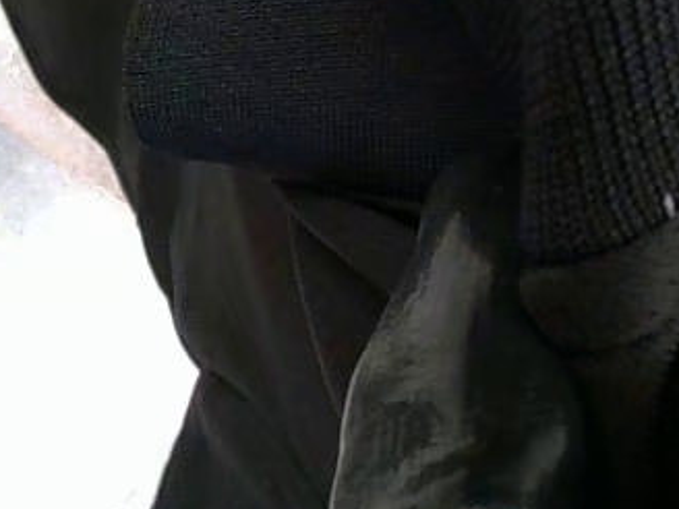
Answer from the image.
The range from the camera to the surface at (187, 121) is 4.2 inches.
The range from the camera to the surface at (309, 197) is 4.5 inches.
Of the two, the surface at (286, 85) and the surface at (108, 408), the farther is the surface at (108, 408).
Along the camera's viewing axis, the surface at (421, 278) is 2.6 inches out.
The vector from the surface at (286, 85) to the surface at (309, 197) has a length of 0.8 inches.
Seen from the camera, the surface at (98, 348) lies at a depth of 32.2 inches.
